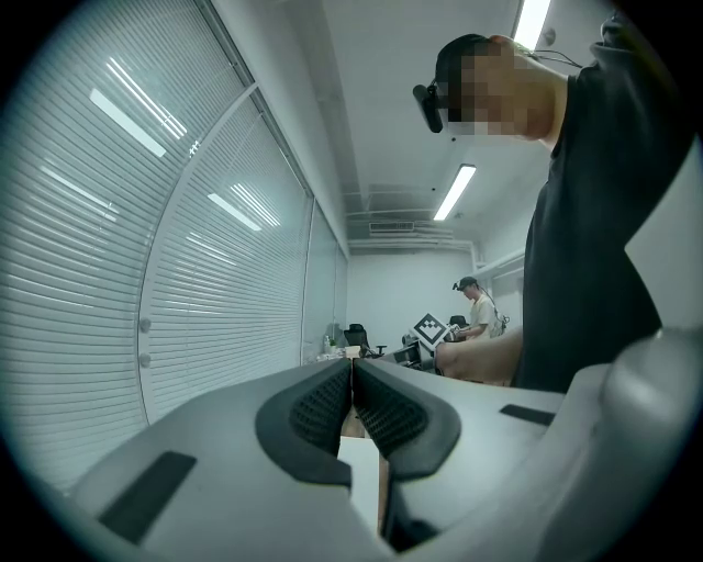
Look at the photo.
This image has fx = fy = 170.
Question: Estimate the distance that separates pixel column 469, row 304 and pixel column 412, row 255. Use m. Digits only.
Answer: 1.91

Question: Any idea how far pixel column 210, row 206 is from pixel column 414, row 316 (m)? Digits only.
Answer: 3.96

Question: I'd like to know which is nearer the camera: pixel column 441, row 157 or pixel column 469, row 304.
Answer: pixel column 441, row 157

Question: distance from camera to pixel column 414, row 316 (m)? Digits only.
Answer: 3.70

